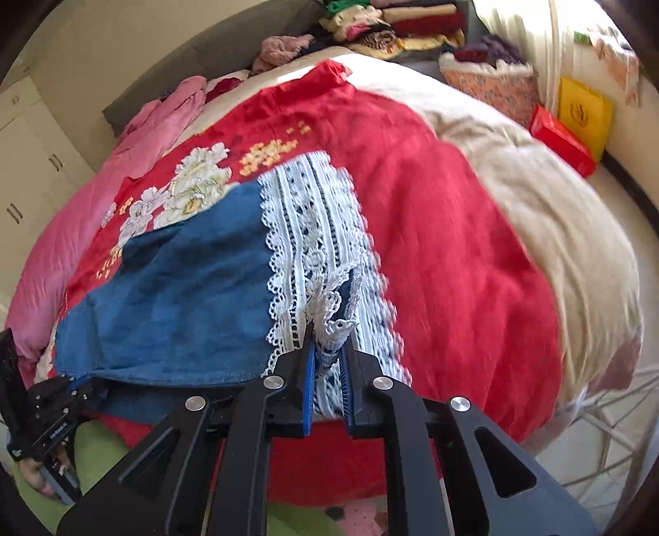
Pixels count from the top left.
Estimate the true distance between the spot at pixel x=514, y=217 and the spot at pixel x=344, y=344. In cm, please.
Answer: 17
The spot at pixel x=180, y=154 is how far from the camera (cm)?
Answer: 47
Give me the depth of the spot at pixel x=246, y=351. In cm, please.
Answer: 15
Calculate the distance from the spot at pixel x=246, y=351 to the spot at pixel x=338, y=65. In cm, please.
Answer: 56
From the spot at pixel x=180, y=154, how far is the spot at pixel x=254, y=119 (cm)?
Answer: 20
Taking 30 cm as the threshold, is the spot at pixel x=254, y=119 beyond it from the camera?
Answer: Yep
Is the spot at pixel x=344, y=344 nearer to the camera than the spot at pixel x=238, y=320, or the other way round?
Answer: spot at pixel x=344, y=344
